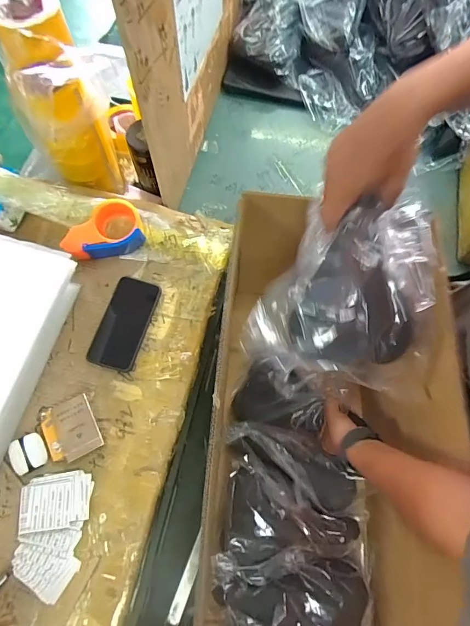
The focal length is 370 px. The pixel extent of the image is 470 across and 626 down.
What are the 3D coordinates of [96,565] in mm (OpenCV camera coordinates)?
(-195, 356, 521)

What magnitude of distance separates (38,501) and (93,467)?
8.4 cm

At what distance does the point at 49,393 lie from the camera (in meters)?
0.610

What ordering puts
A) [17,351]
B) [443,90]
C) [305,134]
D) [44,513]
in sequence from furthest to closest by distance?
[305,134]
[17,351]
[44,513]
[443,90]

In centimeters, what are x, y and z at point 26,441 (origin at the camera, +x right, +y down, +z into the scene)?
(-31.8, 19.6, 56.3)

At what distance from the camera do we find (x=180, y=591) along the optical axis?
0.878 meters

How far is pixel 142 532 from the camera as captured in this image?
0.536 meters

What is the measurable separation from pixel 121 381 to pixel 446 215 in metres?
0.822

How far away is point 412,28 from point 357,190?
0.777 metres

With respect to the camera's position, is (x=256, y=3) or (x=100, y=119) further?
(x=256, y=3)

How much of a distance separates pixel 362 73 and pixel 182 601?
134.6cm

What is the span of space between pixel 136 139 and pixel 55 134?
150 millimetres

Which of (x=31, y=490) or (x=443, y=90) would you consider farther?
(x=31, y=490)

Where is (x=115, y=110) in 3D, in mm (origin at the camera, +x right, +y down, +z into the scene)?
(-292, -494, 902)

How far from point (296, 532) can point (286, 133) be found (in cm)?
89.5

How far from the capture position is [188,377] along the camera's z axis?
2.017 ft

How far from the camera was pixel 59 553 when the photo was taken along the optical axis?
52.6 cm

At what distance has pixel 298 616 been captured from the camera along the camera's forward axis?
22.83 inches

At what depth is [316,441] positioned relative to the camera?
688 millimetres

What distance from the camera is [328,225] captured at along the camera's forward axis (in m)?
0.449

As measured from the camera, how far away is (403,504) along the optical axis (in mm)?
412

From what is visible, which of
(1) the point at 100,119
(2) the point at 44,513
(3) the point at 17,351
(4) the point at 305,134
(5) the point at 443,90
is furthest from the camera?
(4) the point at 305,134

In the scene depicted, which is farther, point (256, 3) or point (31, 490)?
point (256, 3)
